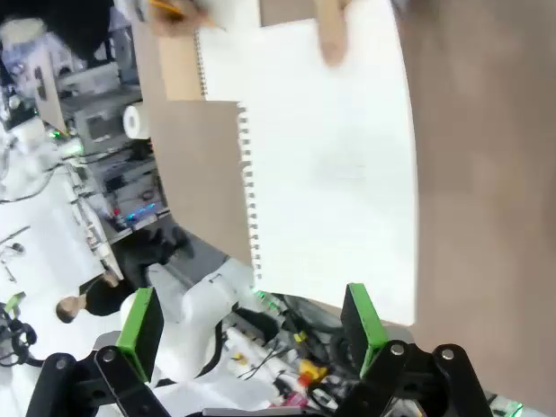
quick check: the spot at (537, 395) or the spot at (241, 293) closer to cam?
the spot at (537, 395)
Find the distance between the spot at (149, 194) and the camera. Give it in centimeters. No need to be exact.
285 cm
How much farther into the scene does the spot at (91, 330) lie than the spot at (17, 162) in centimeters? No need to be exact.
56 cm
